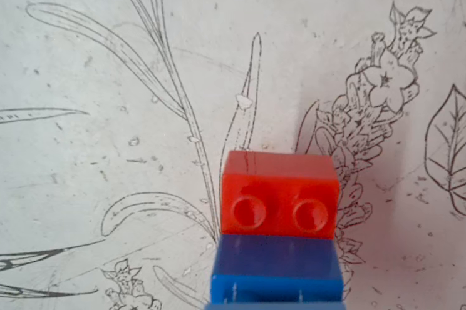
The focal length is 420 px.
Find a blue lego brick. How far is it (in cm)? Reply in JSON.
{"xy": [265, 269], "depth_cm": 10.6}
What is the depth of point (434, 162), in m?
0.171
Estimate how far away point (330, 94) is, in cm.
16.1
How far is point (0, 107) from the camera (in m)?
0.164
